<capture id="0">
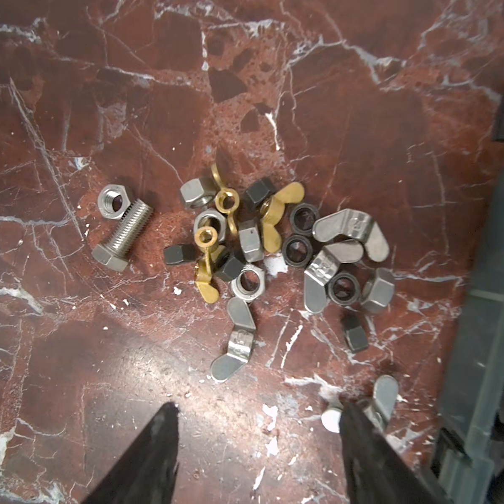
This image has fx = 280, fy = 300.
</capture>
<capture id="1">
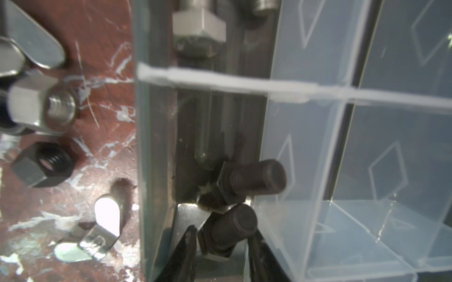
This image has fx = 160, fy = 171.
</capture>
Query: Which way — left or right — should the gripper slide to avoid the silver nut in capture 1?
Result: Right.
